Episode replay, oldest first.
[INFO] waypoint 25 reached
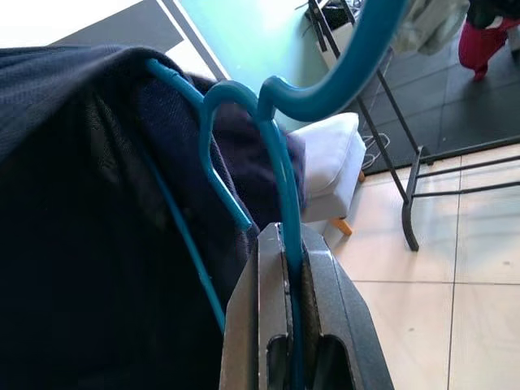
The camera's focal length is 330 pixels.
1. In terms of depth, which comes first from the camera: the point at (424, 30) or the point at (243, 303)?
The point at (243, 303)
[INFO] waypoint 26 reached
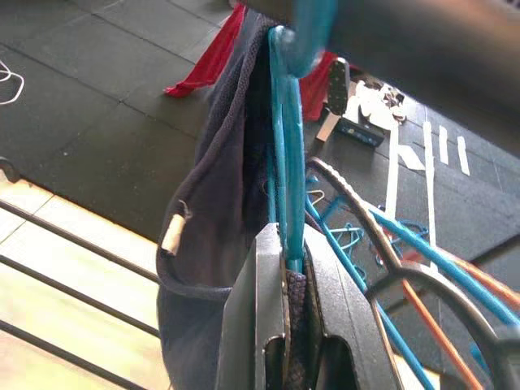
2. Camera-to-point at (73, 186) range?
About 919 millimeters
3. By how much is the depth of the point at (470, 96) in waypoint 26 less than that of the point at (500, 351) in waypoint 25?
688 millimeters
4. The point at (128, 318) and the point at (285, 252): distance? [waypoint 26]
About 828 millimeters
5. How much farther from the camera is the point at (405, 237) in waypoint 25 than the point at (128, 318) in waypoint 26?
284 millimeters
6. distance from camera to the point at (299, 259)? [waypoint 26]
About 81 millimeters
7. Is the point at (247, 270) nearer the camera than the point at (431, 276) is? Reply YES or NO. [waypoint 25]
YES
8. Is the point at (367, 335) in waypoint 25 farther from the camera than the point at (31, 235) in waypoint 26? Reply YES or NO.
NO
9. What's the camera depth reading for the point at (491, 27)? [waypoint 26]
About 85 millimeters
